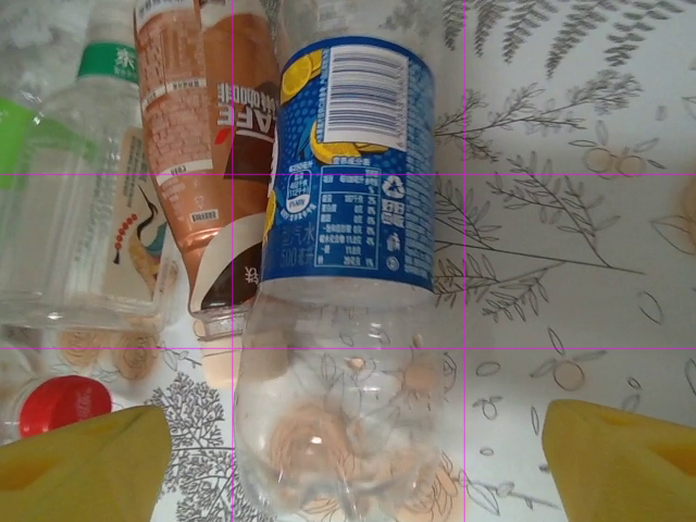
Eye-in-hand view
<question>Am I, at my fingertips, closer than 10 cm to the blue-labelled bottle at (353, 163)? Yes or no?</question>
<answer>Yes.</answer>
